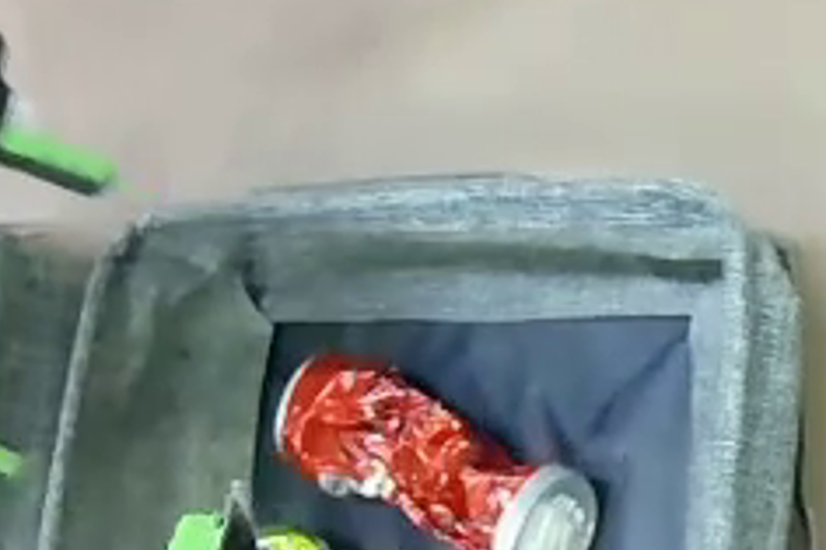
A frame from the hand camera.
Please work out how wide the crushed red can located at (362, 432) is. Report lengths in centimeters.
=> 4.4
If I'm looking through this camera, how far away is the crushed red can located at (362, 432), in centimeters?
=> 47.9
